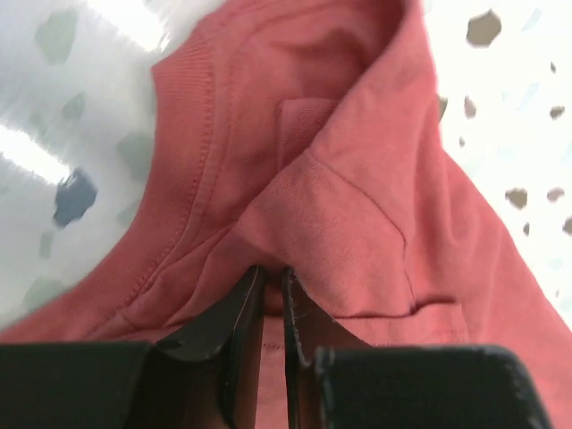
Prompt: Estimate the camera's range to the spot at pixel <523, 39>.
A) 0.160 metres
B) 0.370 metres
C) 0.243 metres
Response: A

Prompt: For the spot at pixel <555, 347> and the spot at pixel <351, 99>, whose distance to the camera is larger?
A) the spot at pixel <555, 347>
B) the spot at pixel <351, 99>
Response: A

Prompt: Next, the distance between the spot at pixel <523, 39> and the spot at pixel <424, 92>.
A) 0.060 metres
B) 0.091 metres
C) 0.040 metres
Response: A

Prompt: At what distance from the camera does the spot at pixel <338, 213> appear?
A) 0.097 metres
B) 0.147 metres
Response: B

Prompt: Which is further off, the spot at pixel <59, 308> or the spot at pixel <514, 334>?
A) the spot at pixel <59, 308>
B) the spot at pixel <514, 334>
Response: B

